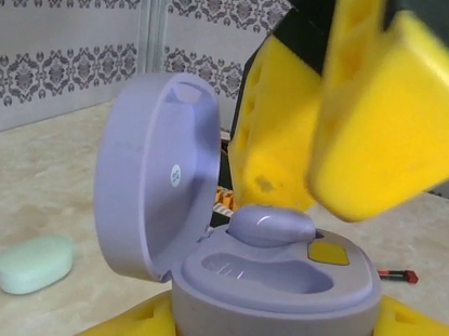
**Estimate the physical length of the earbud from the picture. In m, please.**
0.02 meters, roughly.

